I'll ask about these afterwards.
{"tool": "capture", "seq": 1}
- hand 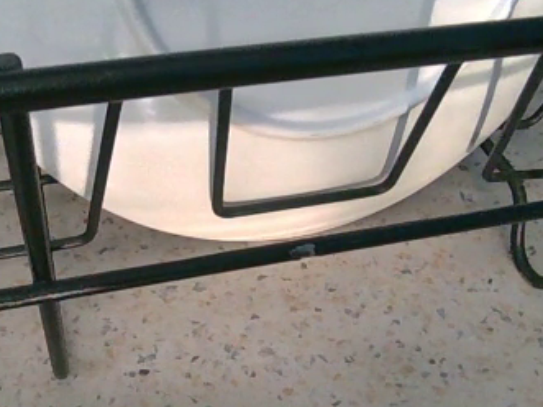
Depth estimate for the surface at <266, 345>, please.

The surface at <266, 345> sits about 0.187 m away.

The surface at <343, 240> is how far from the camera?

That's 0.133 m.

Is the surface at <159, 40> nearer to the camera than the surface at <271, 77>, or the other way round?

The surface at <271, 77> sits closer.

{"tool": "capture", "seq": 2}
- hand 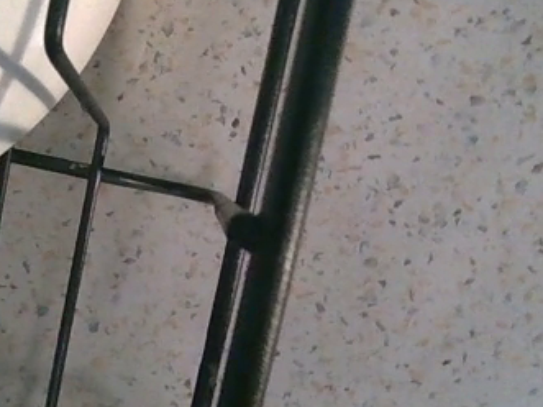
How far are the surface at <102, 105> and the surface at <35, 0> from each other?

I'd say 0.061 m.

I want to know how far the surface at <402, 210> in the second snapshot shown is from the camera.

Close to 0.185 m.

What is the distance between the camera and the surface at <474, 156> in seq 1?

0.258 m.

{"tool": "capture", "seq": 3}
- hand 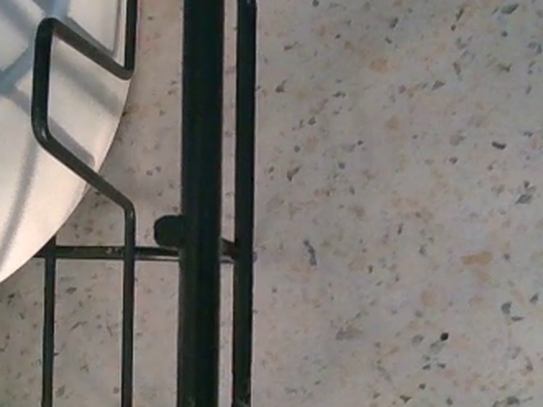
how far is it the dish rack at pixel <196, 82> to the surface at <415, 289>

Roughly 0.126 m.

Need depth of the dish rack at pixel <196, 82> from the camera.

I'd say 0.074 m.

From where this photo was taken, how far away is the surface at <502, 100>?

Around 0.183 m.

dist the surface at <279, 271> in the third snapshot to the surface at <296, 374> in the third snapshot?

Close to 0.030 m.

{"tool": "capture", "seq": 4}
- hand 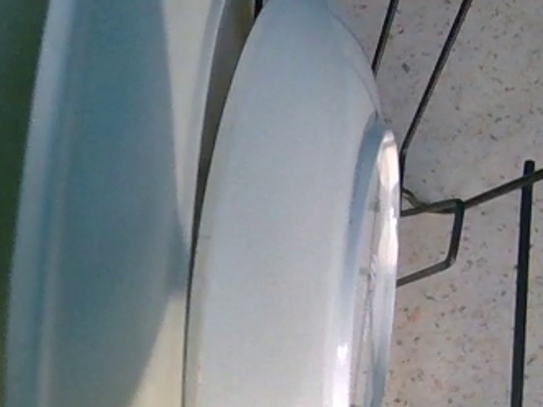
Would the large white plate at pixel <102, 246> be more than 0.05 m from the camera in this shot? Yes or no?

Yes.

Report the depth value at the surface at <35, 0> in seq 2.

0.128 m or so.

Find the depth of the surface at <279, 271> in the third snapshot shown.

Depth: 0.191 m.

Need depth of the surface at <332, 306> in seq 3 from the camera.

Roughly 0.188 m from the viewpoint.

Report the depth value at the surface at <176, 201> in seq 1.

Maybe 0.184 m.

